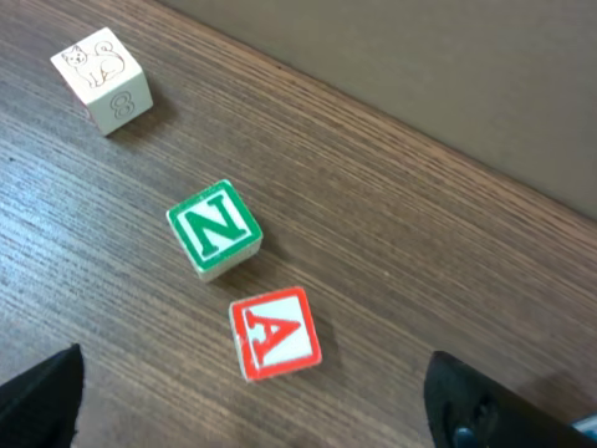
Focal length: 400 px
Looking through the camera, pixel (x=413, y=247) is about 210 millimeters away.
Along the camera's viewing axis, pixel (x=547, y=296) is 217 millimeters out.
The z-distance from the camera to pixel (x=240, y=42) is 224 millimeters.
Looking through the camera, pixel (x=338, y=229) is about 205 millimeters away.
